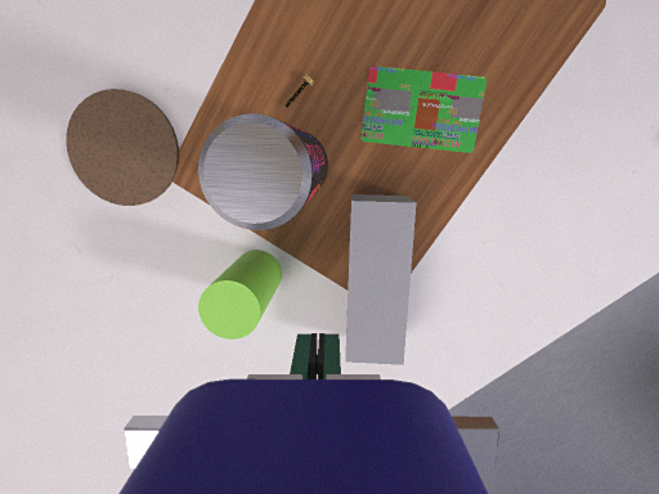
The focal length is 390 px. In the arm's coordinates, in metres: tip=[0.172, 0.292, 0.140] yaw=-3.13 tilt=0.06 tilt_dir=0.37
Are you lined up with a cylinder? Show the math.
Cylinder: at (240, 295)
Going straight down, the gripper lands at: (335, 246)
Error right in the image ~ -0.058 m
Error up in the image ~ -0.013 m
Image right, in the arm's axes = (cos(yaw), sin(yaw)) = (cos(-3.13), sin(-3.13)) = (-1.000, -0.012)
Image up, in the arm's axes = (-sin(yaw), cos(yaw)) = (0.012, -1.000)
Move = error right * image right + error up * image up = -0.058 * (-1.000, -0.012) + (-0.013) * (0.012, -1.000) = (0.058, 0.014) m
Target = tip + move = (0.172, 0.292) + (0.058, 0.014) = (0.230, 0.306) m
Distance to move = sqrt(0.058**2 + 0.014**2) = 0.060 m
Lined up (within 0.02 m)? 0.060 >= 0.02, so no
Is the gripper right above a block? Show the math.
Block: at (379, 278)
Going straight down, the gripper lands at: (335, 246)
Error right in the image ~ 0.033 m
Error up in the image ~ -0.012 m
Image right, in the arm's axes = (cos(yaw), sin(yaw)) = (cos(-3.13), sin(-3.13)) = (-1.000, -0.012)
Image up, in the arm's axes = (-sin(yaw), cos(yaw)) = (0.012, -1.000)
Move = error right * image right + error up * image up = 0.033 * (-1.000, -0.012) + (-0.012) * (0.012, -1.000) = (-0.033, 0.012) m
Target = tip + move = (0.172, 0.292) + (-0.033, 0.012) = (0.139, 0.304) m
Distance to move = sqrt((-0.033)**2 + 0.012**2) = 0.035 m
Lined up (within 0.02 m)? 0.035 >= 0.02, so no
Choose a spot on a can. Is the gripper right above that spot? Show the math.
Can: at (260, 170)
Going straight down, the gripper lands at: (335, 246)
Error right in the image ~ -0.028 m
Error up in the image ~ 0.067 m
Image right, in the arm's axes = (cos(yaw), sin(yaw)) = (cos(-3.13), sin(-3.13)) = (-1.000, -0.012)
Image up, in the arm's axes = (-sin(yaw), cos(yaw)) = (0.012, -1.000)
Move = error right * image right + error up * image up = -0.028 * (-1.000, -0.012) + 0.067 * (0.012, -1.000) = (0.029, -0.067) m
Target = tip + move = (0.172, 0.292) + (0.029, -0.067) = (0.201, 0.225) m
Distance to move = sqrt(0.029**2 + (-0.067)**2) = 0.073 m
Lined up (within 0.02 m)? 0.073 >= 0.02, so no
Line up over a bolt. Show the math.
Bolt: at (300, 89)
Going straight down, the gripper lands at: (335, 246)
Error right in the image ~ -0.026 m
Error up in the image ~ 0.120 m
Image right, in the arm's axes = (cos(yaw), sin(yaw)) = (cos(-3.13), sin(-3.13)) = (-1.000, -0.012)
Image up, in the arm's axes = (-sin(yaw), cos(yaw)) = (0.012, -1.000)
Move = error right * image right + error up * image up = -0.026 * (-1.000, -0.012) + 0.120 * (0.012, -1.000) = (0.027, -0.120) m
Target = tip + move = (0.172, 0.292) + (0.027, -0.120) = (0.199, 0.172) m
Distance to move = sqrt(0.027**2 + (-0.120)**2) = 0.123 m
Lined up before moving (within 0.02 m)? 0.123 >= 0.02, so no
